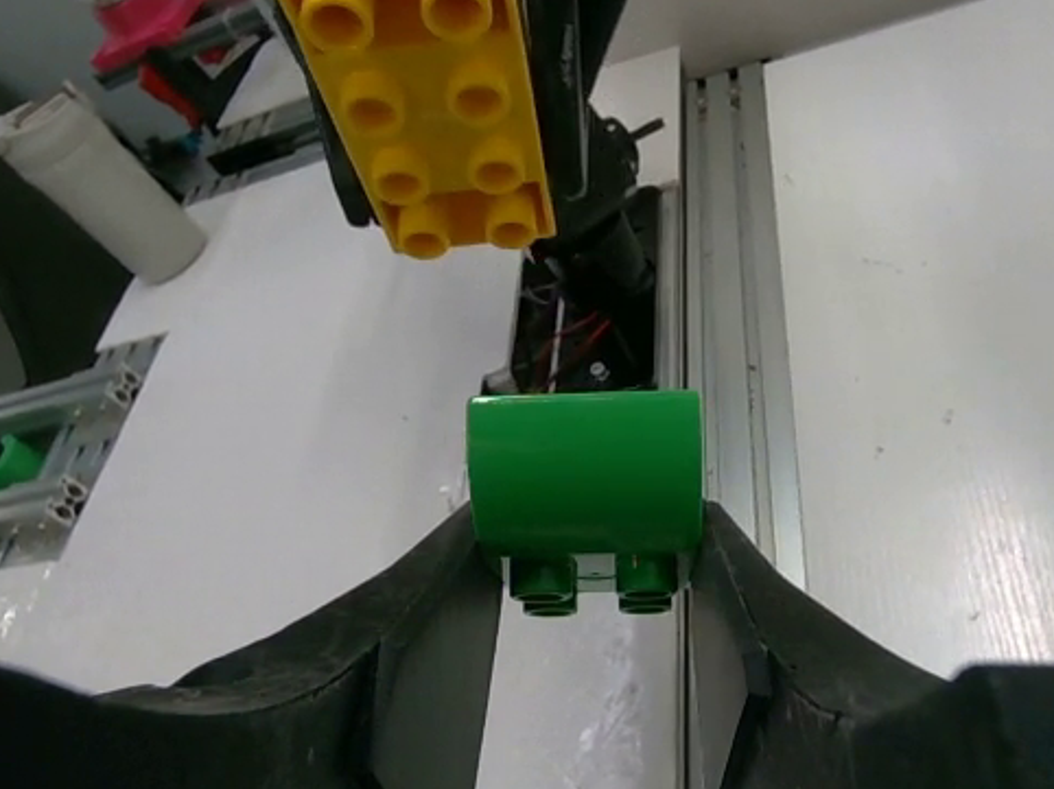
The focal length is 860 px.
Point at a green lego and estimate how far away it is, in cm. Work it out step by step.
Position in the image: (584, 468)
Edge pixels: (470, 506), (704, 500)
Size in the image = sqrt((704 - 470)^2 + (506 - 500)^2) = 234 px
True size: about 3.4 cm
Distance = focal length * true size / size in the image = 860 * 3.4 / 234 = 12.5 cm
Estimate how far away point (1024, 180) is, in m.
0.542
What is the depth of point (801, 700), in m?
0.066
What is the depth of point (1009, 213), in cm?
53.1
